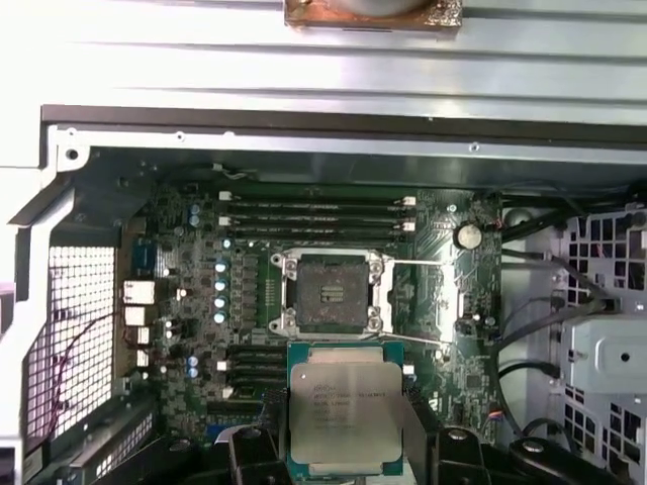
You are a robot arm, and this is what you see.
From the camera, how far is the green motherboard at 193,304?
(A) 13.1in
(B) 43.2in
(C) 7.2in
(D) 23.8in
A
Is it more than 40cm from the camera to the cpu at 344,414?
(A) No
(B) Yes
A
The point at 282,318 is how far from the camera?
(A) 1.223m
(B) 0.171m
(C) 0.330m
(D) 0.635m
C
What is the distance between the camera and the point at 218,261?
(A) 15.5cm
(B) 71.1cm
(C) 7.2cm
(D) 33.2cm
D
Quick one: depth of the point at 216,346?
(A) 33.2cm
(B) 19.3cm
A
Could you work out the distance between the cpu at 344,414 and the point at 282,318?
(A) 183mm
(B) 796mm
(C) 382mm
A
